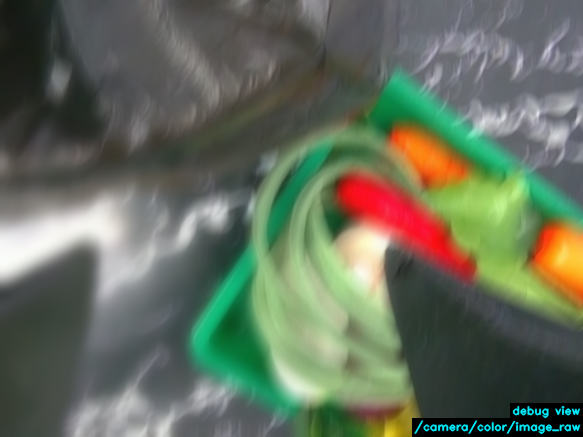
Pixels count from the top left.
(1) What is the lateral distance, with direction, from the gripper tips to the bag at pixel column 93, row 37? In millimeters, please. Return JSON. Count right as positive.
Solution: {"right_mm": -34}
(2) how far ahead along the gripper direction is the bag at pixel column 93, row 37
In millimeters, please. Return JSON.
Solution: {"result_mm": 20}
